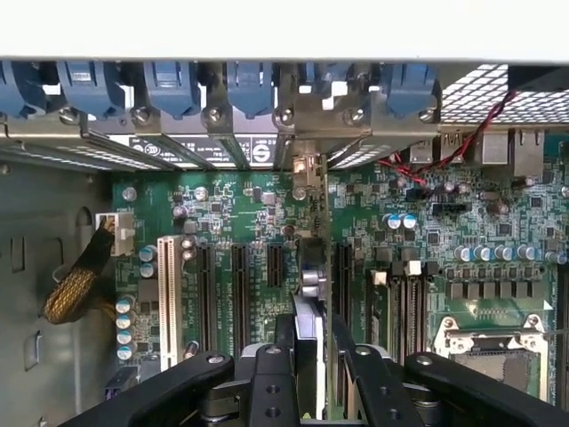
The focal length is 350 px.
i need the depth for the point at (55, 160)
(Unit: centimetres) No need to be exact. Approximately 14 centimetres.
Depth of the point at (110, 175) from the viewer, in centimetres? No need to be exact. Approximately 21 centimetres.
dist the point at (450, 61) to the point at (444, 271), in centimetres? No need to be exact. Approximately 18 centimetres.
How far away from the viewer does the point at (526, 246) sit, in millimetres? Approximately 215 millimetres.
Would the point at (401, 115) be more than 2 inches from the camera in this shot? Yes.
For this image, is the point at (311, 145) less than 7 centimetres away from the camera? No.
